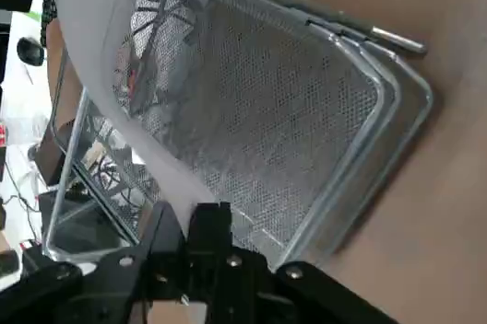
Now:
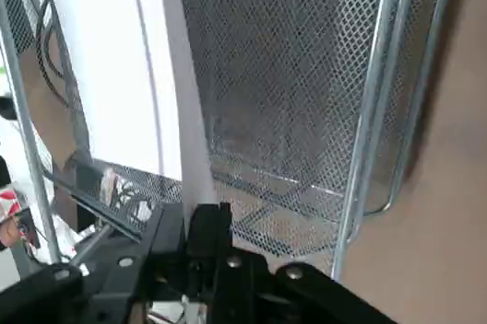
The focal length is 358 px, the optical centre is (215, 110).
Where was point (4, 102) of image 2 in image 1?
[25, 44]
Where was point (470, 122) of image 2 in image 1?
[397, 231]
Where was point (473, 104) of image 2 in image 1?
[404, 218]
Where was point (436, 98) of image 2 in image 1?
[380, 202]
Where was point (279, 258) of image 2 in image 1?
hidden
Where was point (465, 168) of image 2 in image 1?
[381, 263]
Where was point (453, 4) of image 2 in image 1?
[417, 140]
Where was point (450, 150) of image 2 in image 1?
[375, 245]
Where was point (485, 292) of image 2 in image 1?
out of view
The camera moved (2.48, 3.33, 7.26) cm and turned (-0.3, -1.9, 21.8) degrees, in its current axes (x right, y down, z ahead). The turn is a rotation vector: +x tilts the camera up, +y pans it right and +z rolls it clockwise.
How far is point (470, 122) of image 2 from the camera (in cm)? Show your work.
In image 1: (397, 231)
Lens distortion: small
With the camera's turn undone = (397, 231) rotated by (0.3, 1.9, -21.8) degrees = (444, 151)
Shift in y = 151 - 122 = 29 px
Pixels from centre = 151 - 110 = 41 px
Depth = (focal length * move down - pixels from centre * move ahead) / shift = (358 * 3.33 - 41 * 7.26) / 29 = (1192.14 - 297.66) / 29 = 894.48 / 29 = 30.8 cm
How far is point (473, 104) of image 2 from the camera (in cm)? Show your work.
In image 1: (404, 218)
Lens distortion: small
With the camera's turn undone = (404, 218) rotated by (0.3, 1.9, -21.8) degrees = (446, 137)
Shift in y = 137 - 104 = 33 px
Pixels from centre = 137 - 110 = 27 px
Depth = (focal length * move down - pixels from centre * move ahead) / shift = (358 * 3.33 - 27 * 7.26) / 33 = (1192.14 - 196.02) / 33 = 996.12 / 33 = 30.2 cm
